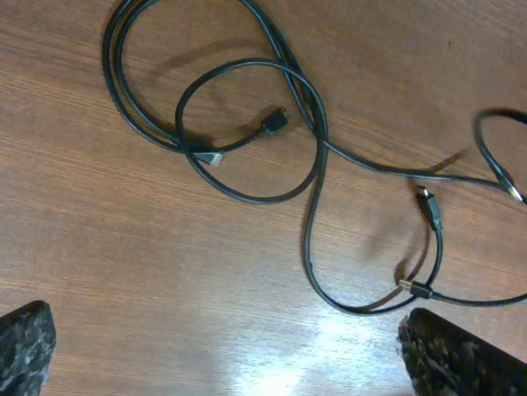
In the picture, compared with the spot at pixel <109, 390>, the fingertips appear higher.
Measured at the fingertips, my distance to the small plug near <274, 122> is 25.6 centimeters.
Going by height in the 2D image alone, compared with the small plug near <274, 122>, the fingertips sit lower.
